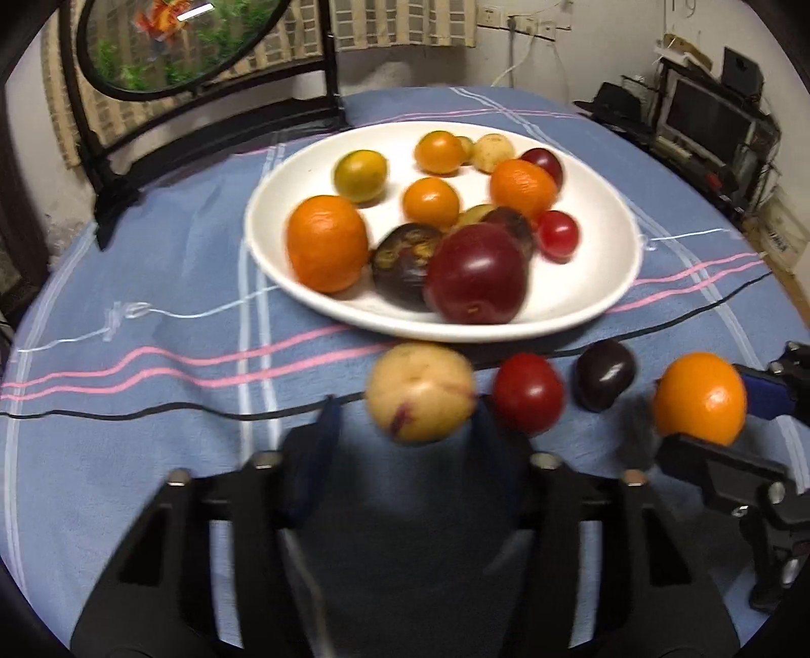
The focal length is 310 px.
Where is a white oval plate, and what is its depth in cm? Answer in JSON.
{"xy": [572, 293], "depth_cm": 15.0}
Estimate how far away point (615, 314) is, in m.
0.146
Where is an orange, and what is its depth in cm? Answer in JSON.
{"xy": [327, 238], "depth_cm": 12.1}
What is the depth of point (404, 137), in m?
0.256
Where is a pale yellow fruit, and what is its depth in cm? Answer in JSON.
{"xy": [420, 387], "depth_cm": 10.2}
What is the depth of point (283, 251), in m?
0.158
